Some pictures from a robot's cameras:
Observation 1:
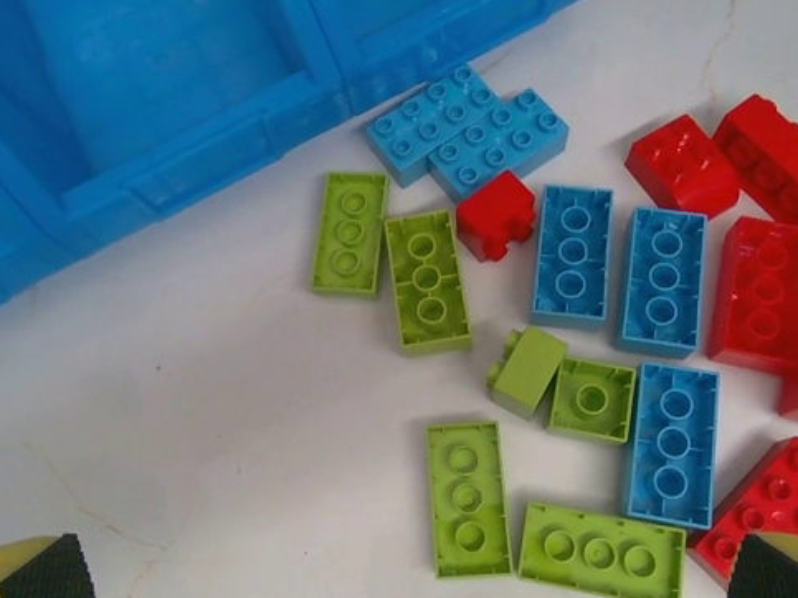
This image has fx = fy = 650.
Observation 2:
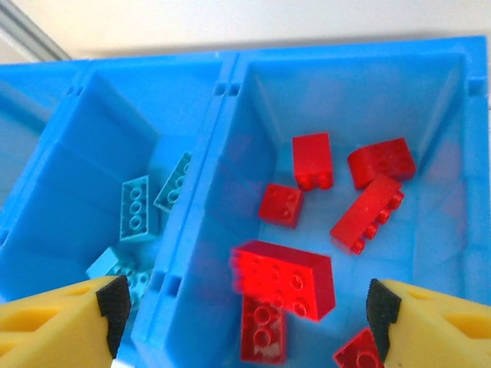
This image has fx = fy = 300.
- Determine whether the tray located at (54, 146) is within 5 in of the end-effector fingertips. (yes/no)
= no
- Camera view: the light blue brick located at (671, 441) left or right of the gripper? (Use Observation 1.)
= right
